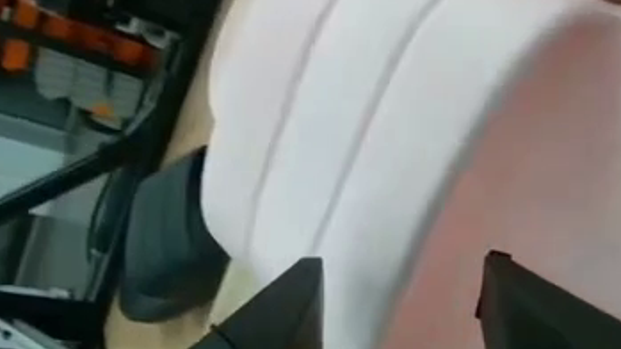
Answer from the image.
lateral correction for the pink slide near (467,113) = right
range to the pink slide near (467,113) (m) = 0.102
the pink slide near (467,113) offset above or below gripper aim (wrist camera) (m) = up: 0.031
